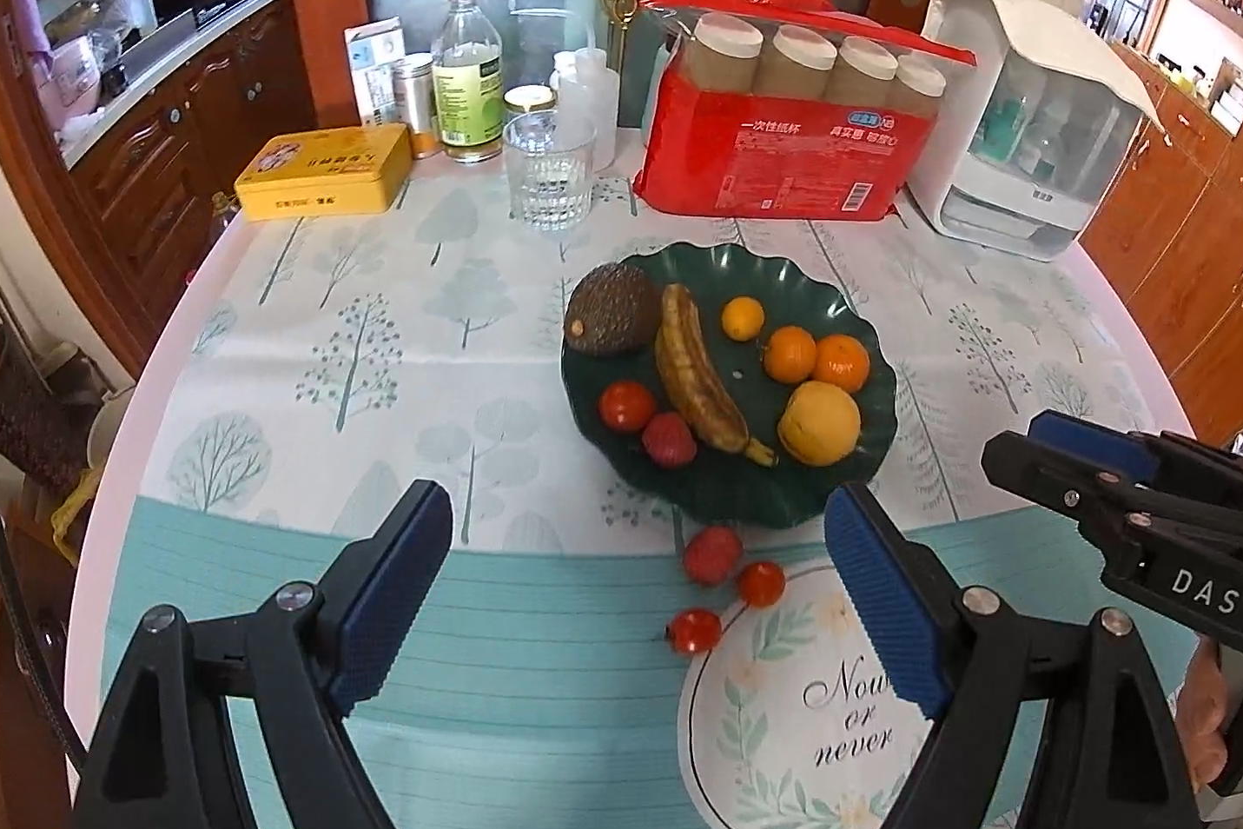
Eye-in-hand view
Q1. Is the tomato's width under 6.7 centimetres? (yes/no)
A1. yes

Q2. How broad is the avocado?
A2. 6.1 centimetres

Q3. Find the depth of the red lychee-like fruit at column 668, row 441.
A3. 31.1 centimetres

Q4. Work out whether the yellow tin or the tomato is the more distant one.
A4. the yellow tin

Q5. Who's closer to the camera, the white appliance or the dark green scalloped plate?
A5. the dark green scalloped plate

